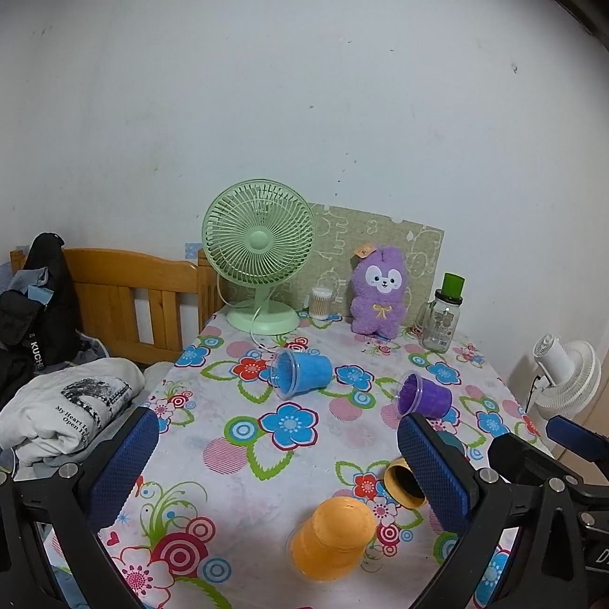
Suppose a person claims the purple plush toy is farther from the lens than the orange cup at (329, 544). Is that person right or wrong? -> right
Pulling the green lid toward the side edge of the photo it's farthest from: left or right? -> left
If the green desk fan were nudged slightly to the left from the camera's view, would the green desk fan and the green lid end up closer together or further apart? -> further apart
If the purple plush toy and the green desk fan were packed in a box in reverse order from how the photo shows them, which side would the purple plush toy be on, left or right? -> left
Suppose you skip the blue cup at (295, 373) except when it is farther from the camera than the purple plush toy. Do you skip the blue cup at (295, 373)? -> yes
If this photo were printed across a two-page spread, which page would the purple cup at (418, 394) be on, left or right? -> right
